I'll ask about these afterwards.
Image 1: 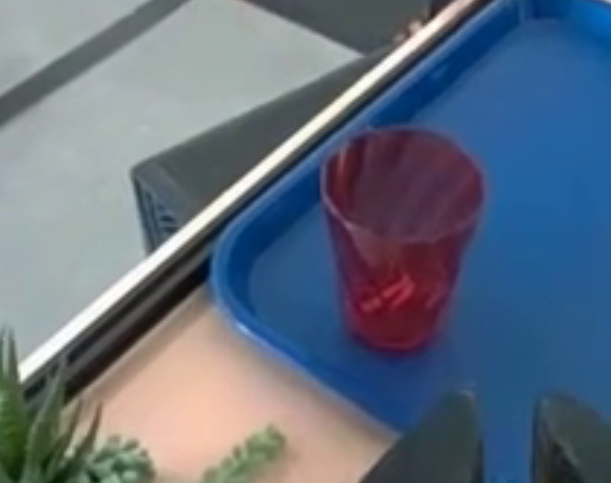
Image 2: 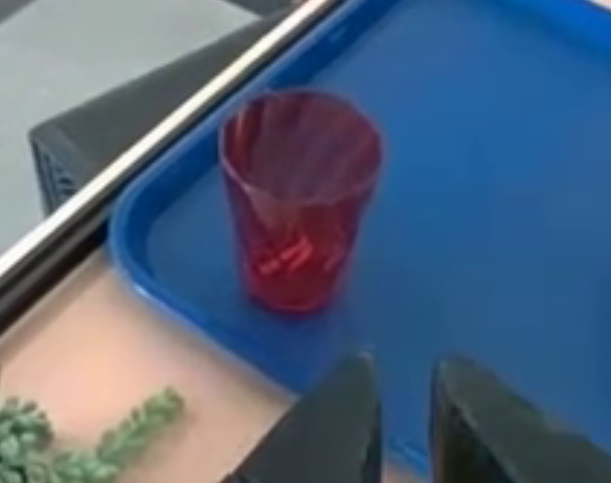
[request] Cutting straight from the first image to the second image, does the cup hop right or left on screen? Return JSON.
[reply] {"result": "left"}
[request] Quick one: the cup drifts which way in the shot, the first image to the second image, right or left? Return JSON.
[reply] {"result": "left"}
